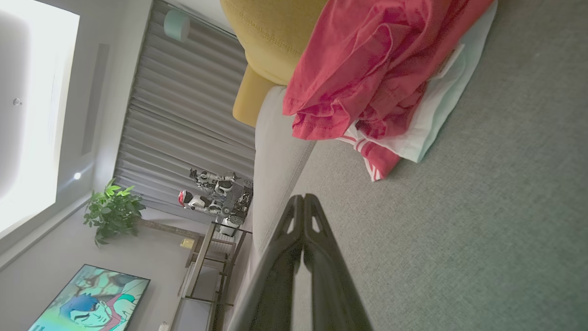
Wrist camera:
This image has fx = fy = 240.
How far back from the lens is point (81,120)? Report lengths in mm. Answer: 2994 millimetres
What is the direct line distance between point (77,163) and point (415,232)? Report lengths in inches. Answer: 163.4 inches
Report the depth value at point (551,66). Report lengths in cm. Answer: 12.6 centimetres
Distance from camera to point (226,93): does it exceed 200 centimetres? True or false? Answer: True
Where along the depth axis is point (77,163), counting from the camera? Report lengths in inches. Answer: 123.3 inches
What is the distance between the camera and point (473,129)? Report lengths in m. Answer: 0.155 metres
